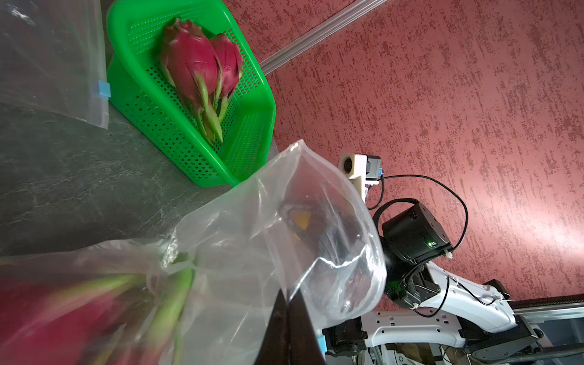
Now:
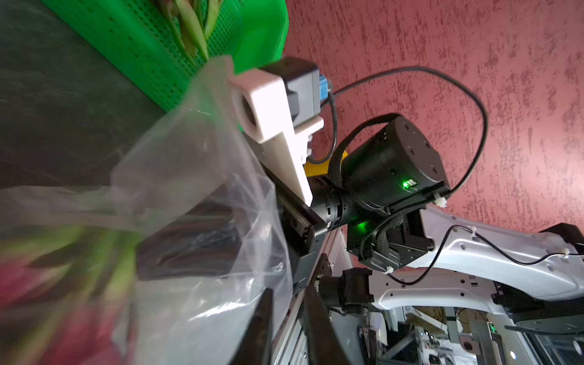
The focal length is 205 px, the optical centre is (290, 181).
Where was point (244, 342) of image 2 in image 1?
on the gripper
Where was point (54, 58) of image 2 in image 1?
[128, 150]
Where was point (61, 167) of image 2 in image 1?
[127, 225]
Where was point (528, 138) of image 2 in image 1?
[461, 186]
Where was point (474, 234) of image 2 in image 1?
moved
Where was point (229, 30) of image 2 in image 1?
[232, 115]
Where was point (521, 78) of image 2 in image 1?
[446, 144]
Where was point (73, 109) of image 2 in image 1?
[136, 183]
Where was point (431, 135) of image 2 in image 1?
[391, 186]
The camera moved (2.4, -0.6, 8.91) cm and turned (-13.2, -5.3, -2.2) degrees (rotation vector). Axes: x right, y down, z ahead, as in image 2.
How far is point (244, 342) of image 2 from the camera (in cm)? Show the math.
Same point in image 1: it moves with the camera, so can't triangulate
Depth by eye ~ 6.5 cm
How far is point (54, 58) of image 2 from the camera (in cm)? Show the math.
Same point in image 1: (128, 150)
Lens distortion: small, but non-square pixels can throw off triangulation
Depth by eye ~ 17.9 cm
